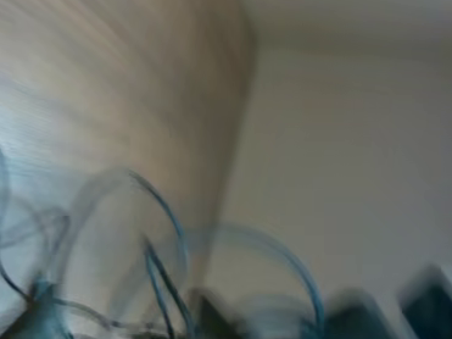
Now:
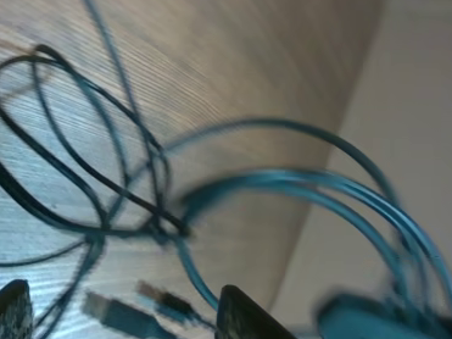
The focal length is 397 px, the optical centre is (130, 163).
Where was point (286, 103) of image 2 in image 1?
[195, 150]
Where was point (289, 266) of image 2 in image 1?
[206, 274]
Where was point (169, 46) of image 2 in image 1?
[119, 132]
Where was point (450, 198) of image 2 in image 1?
[314, 208]
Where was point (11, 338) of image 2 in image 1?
on the gripper
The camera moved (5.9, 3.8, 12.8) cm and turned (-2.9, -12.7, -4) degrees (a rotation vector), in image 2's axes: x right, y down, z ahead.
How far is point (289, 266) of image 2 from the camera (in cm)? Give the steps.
In image 1: (206, 274)
Lens distortion: small
With the camera's turn undone = (206, 274) rotated by (2.9, 12.7, 4) degrees = (293, 268)
Shift in x = 293 - 289 = 4 px, too small to triangulate
Estimated depth ~ 79.1 cm
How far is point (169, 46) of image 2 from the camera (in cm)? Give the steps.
In image 1: (119, 132)
Lens distortion: small
With the camera's turn undone = (119, 132) rotated by (2.9, 12.7, 4) degrees = (211, 113)
Shift in y = 113 - 46 = 67 px
Pixels from centre = 113 - 163 = -50 px
Depth = (focal length * move down - pixels from centre * move ahead) / shift = (397 * 3.8 - (-50) * 12.8) / 67 = (1508.6 - (-640)) / 67 = 2148.6 / 67 = 32.1 cm
